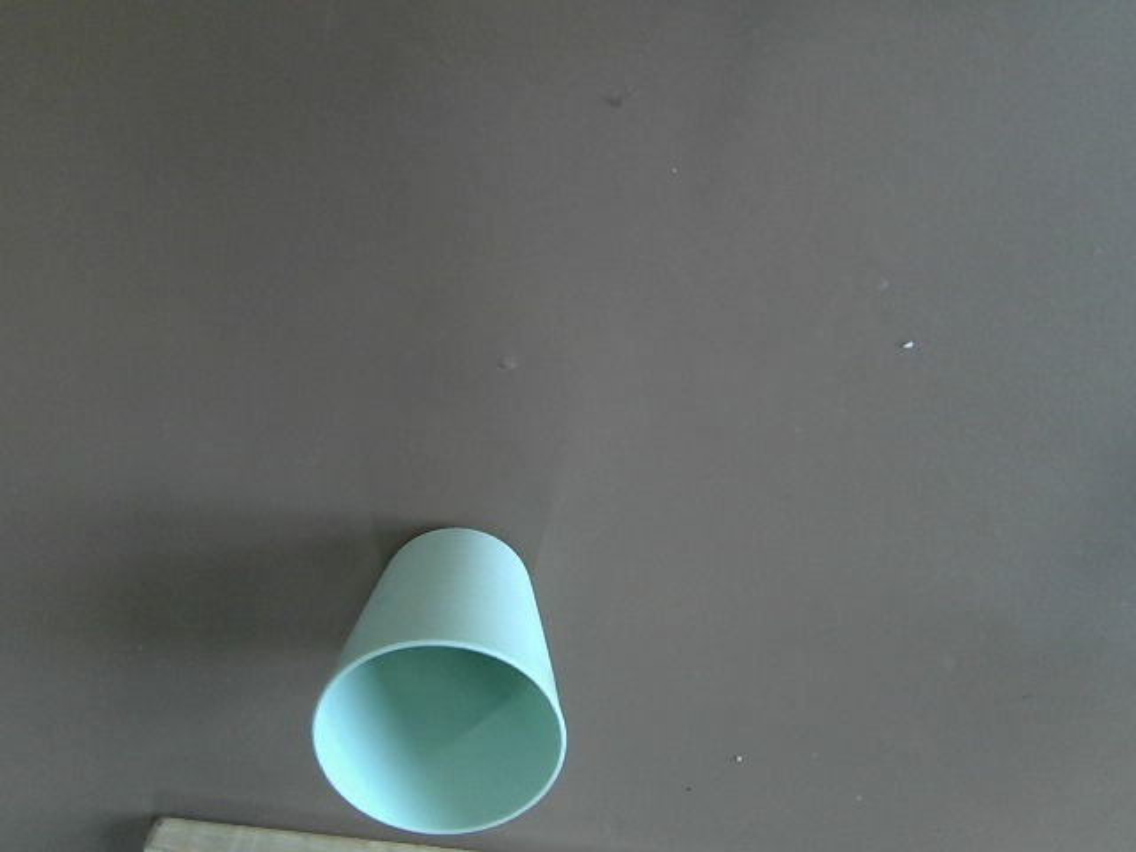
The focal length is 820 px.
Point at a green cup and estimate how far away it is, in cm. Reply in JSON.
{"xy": [446, 712], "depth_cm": 29.7}
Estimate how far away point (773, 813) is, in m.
0.383
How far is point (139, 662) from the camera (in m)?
0.330
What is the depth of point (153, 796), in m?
0.358
